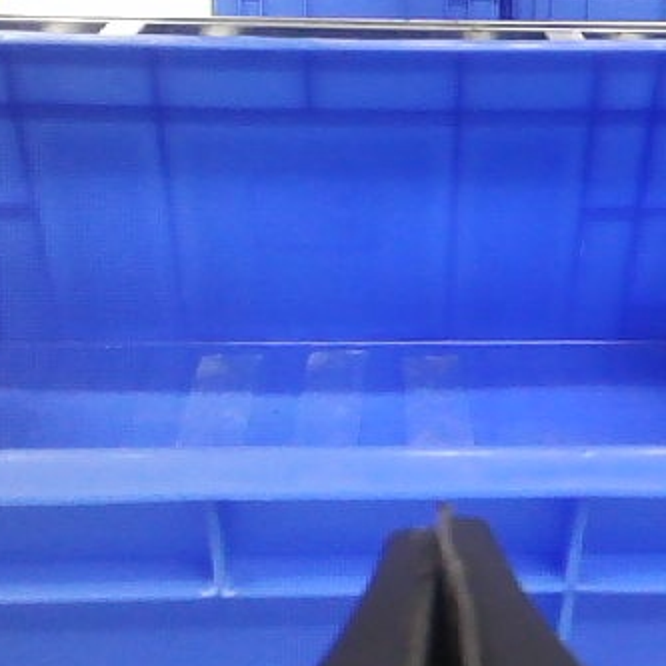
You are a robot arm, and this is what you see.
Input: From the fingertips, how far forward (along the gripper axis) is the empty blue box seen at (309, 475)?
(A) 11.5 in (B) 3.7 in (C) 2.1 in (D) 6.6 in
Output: (C) 2.1 in
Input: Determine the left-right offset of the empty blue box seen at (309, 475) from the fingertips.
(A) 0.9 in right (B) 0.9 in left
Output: (B) 0.9 in left
